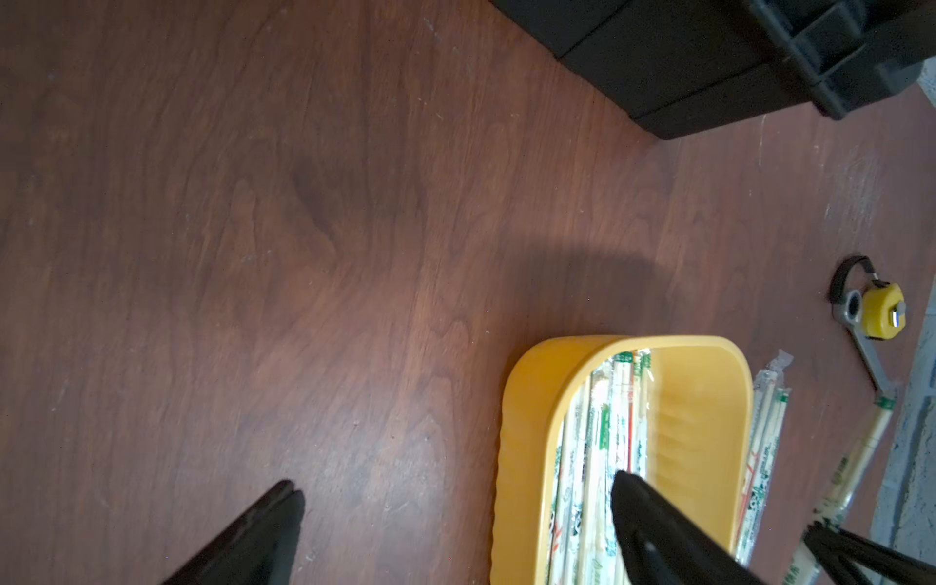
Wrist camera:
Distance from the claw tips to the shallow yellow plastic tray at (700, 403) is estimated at 22 cm.
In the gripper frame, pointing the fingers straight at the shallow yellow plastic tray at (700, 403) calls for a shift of 17 cm right and 8 cm down.
